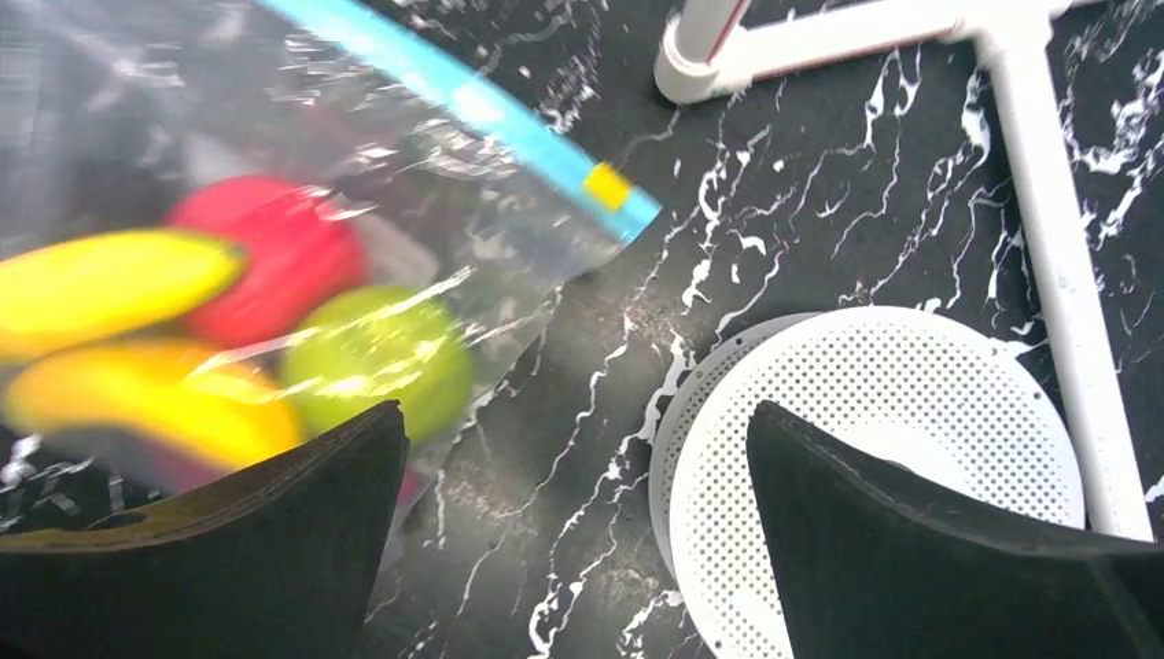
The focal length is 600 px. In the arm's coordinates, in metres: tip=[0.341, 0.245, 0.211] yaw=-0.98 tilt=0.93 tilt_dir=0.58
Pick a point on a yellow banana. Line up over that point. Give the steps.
Yellow banana: pixel (103, 284)
Going straight down, the gripper lands at: (569, 387)
Error right in the image ≈ -0.163 m
Error up in the image ≈ 0.041 m
Image right, in the arm's axes = (cos(yaw), sin(yaw)) = (cos(-0.98), sin(-0.98)) = (0.557, -0.830)
Image up, in the arm's axes = (-sin(yaw), cos(yaw)) = (0.830, 0.557)
Move = error right · image right + error up · image up = -0.163 · (0.557, -0.830) + 0.041 · (0.830, 0.557) = (-0.057, 0.158) m
New position = tip + move = (0.341, 0.245) + (-0.057, 0.158) = (0.284, 0.403) m
Distance to move = √((-0.057)² + 0.158²) = 0.168 m
Already lined up (within 0.02 m)? 0.168 ≥ 0.02, so no
